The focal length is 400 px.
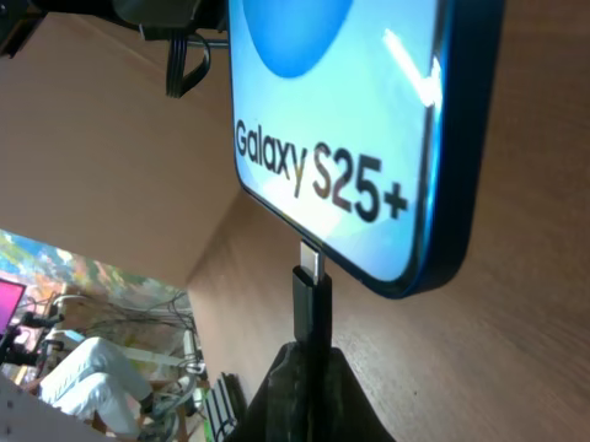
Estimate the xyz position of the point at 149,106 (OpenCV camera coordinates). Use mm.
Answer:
(-265, -210, 743)

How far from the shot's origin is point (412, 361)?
380 millimetres

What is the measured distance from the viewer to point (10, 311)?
2.106 m

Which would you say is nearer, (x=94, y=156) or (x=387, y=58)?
(x=387, y=58)

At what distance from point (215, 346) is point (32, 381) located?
150.1 cm

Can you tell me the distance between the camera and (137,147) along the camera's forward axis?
76.9 centimetres

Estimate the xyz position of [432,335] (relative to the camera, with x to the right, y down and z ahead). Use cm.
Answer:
(13.1, 11.0, 37.3)

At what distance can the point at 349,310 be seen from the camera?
0.475 metres

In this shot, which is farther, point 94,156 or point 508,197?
point 94,156

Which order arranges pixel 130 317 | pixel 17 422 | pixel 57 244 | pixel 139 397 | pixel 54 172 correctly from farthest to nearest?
pixel 130 317
pixel 139 397
pixel 57 244
pixel 54 172
pixel 17 422

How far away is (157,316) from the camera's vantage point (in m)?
2.646

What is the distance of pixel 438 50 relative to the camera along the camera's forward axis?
0.135ft

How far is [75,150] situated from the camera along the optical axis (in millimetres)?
740

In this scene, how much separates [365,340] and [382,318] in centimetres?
3.2

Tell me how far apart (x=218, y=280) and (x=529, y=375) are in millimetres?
602

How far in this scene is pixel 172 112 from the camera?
76.1 centimetres

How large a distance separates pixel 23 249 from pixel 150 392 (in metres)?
1.164

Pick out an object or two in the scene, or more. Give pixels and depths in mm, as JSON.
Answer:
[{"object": "charger", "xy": [311, 301], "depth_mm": 89}]
